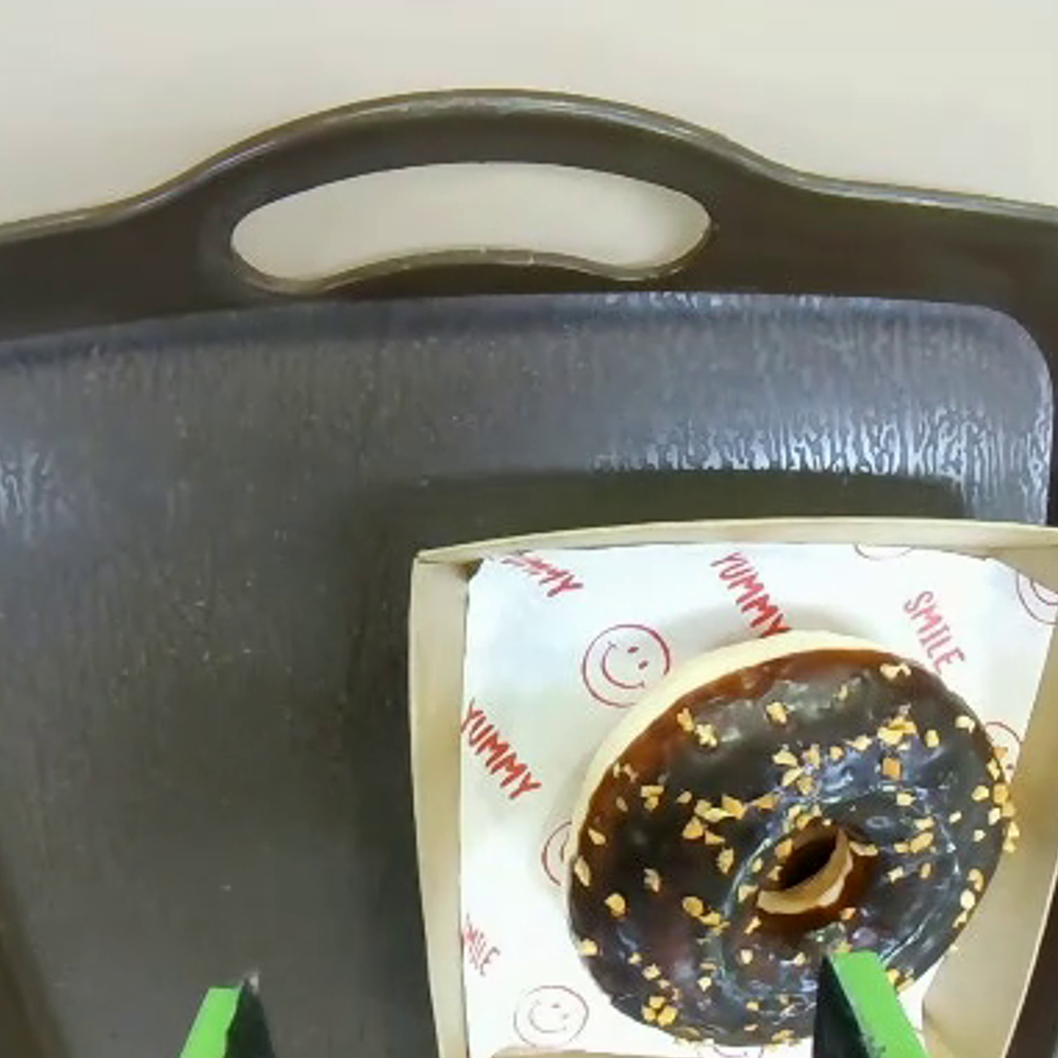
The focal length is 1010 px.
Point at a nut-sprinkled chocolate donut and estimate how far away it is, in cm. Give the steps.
Pixel: (798, 803)
Endpoints: (576, 939), (979, 727)
Size in pixels = √((979 - 576)² + (939 - 727)²) = 455 px
True size ≈ 8.9 cm
Distance from the camera = focal length · true size / size in pixels = 1010 · 8.9 / 455 = 19.8 cm
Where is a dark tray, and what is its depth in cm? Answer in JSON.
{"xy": [106, 487], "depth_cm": 18.6}
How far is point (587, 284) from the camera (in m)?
0.185
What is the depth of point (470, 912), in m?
0.204
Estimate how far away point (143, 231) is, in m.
0.154
